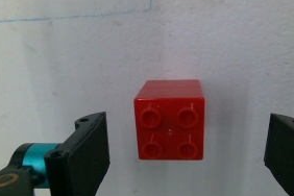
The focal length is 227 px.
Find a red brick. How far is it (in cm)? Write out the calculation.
Pixel: (169, 119)
Endpoints: (135, 119), (203, 119)
Span in the image = 203 - 135 = 68 px
True span ≈ 3.0 cm
Distance = focal length * true span / span in the image = 227 * 3.0 / 68 = 10.0 cm
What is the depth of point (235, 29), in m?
0.12
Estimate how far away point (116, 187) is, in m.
0.17
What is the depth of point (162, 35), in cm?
12.7
